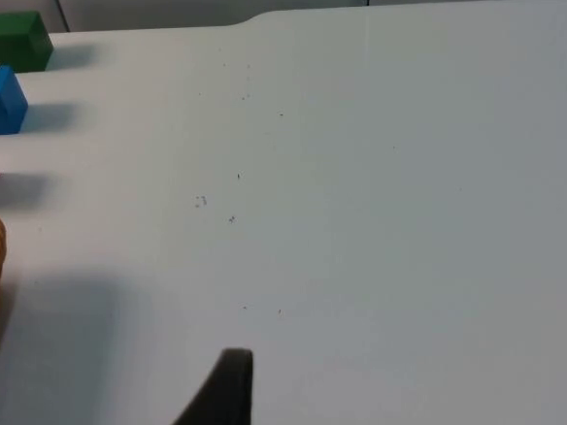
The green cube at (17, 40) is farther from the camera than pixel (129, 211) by 5.1 inches.
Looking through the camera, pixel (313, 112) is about 24.4 inches away.
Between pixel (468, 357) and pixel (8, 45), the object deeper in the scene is pixel (8, 45).
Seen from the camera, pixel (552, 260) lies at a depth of 18.6 inches.
